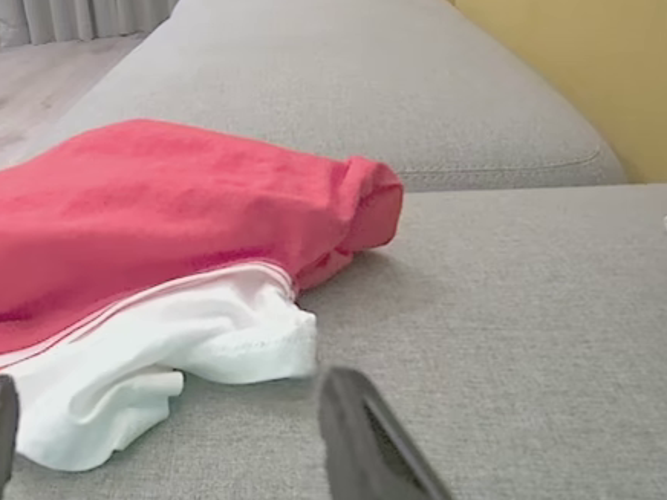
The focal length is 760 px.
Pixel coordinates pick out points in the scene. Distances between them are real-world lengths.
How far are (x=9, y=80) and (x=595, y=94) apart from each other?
2.582 m

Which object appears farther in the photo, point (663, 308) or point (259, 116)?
point (259, 116)

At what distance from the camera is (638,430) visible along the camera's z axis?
10.26 inches

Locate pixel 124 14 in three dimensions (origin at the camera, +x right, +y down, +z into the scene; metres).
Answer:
(-1.010, -1.149, 3.671)

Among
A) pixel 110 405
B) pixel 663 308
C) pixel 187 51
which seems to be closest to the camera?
pixel 110 405

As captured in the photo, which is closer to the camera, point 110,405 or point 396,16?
point 110,405

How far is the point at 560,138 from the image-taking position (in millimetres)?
696

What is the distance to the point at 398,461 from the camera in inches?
3.69

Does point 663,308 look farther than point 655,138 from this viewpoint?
No

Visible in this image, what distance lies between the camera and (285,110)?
72.1 centimetres

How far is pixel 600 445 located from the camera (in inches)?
9.94

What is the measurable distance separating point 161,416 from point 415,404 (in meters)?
0.087

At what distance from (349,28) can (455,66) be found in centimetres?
26.0

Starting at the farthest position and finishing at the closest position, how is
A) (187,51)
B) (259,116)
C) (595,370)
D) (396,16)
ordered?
(396,16)
(187,51)
(259,116)
(595,370)

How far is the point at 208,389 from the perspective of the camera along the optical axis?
0.268 m

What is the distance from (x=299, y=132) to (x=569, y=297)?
38.3 cm

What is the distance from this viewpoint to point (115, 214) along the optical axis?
0.997 ft

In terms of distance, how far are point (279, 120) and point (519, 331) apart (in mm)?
436

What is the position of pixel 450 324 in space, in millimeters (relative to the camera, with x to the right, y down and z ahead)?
(45, 30, 315)

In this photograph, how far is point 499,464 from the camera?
0.243 m

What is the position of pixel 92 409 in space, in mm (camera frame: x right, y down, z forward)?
(-77, 51, 231)

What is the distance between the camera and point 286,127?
69.2 centimetres

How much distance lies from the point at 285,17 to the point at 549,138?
2.012 ft
